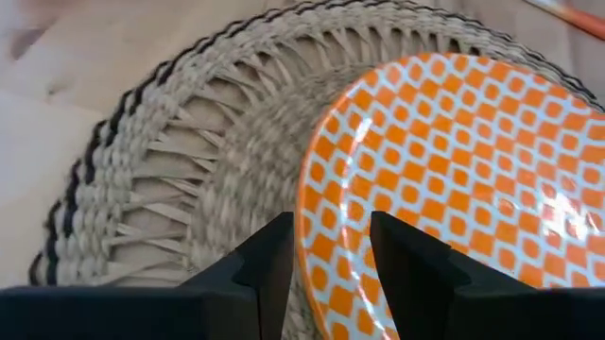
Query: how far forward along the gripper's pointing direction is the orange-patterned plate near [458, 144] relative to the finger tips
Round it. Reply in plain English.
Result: The remaining forward travel before the fingers are even with the orange-patterned plate near [458, 144] is 0.08 metres.
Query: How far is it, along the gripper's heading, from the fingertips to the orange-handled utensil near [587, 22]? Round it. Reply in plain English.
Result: Depth-wise, along the approach, the orange-handled utensil near [587, 22] lies in front of the fingers by 0.20 metres.
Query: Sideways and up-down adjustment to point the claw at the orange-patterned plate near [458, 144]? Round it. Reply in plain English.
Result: The planar move that aligns the end effector with the orange-patterned plate near [458, 144] is 0.08 metres right and 0.01 metres up.
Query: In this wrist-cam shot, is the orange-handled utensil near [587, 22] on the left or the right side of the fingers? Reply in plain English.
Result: Relative to the end effector, the orange-handled utensil near [587, 22] falls on the right.
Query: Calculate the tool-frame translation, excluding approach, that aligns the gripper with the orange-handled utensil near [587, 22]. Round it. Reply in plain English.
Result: To line the gripper up with the orange-handled utensil near [587, 22] in its own frame, it should move 0.24 metres right and 0.09 metres up.
